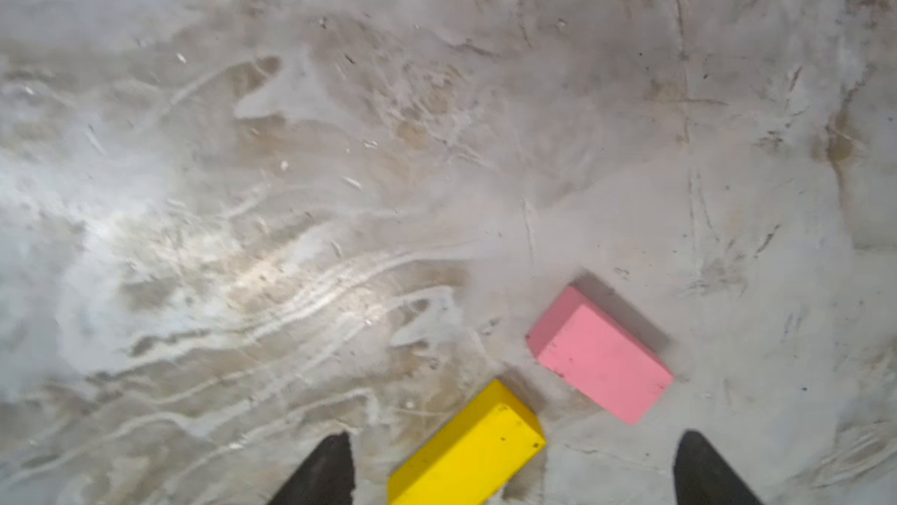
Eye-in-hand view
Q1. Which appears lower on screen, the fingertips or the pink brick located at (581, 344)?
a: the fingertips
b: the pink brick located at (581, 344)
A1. a

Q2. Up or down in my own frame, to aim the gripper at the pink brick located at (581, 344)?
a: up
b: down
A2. b

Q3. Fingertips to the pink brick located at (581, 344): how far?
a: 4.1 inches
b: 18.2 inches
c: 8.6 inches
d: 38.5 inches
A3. a

